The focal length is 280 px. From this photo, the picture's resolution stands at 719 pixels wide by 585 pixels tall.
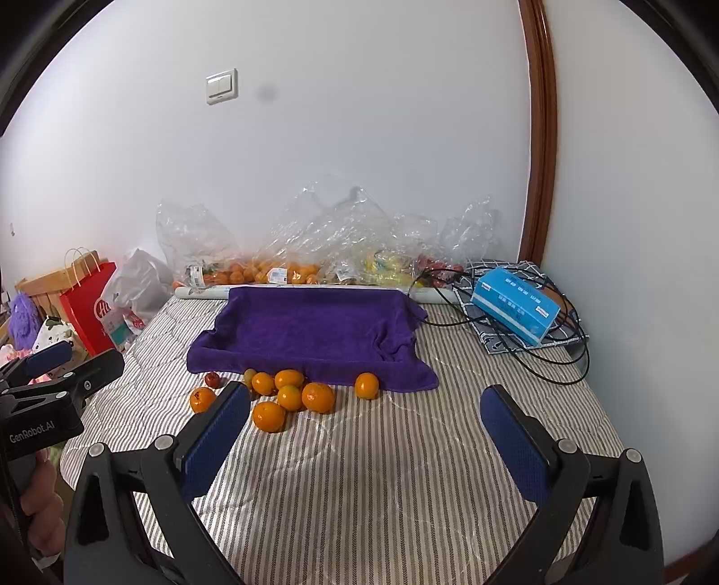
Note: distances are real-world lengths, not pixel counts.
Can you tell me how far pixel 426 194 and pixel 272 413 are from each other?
0.572 metres

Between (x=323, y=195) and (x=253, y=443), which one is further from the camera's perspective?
(x=323, y=195)

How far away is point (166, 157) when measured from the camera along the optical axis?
1.770ft

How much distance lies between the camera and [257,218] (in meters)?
0.650

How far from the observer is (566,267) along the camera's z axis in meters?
0.526

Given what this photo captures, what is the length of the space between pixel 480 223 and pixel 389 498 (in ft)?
1.901

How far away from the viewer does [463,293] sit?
52.8 centimetres

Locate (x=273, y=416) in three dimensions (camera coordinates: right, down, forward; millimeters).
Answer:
(-112, 135, 310)

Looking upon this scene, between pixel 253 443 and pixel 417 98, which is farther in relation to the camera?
pixel 417 98

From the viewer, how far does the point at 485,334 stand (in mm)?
449

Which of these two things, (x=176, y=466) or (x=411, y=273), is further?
(x=411, y=273)

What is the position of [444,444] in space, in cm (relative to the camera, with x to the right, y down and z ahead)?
(9.7, 16.9, 29.8)

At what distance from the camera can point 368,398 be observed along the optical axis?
35.5 centimetres

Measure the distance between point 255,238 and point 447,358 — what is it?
21.77 inches

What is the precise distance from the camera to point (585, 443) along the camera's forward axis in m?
0.258

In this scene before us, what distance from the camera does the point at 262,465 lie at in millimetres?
274

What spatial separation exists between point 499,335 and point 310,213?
470mm
